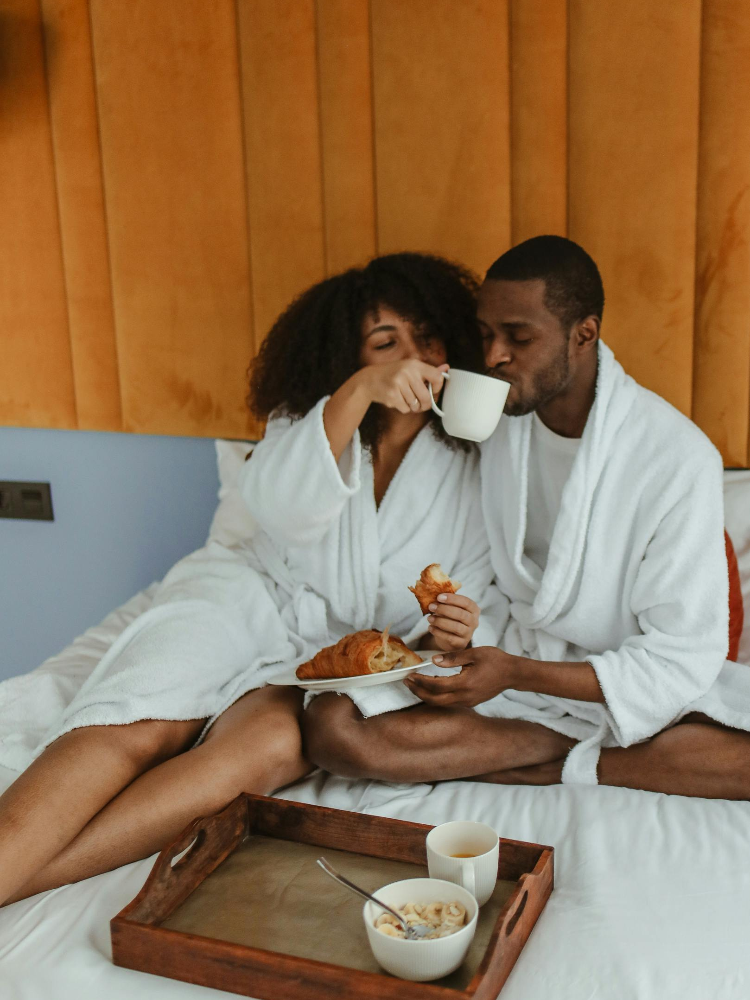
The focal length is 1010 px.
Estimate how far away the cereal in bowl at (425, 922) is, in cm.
103.6
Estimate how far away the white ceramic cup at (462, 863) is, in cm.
113.0
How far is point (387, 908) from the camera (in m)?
1.019
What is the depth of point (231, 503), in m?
2.037
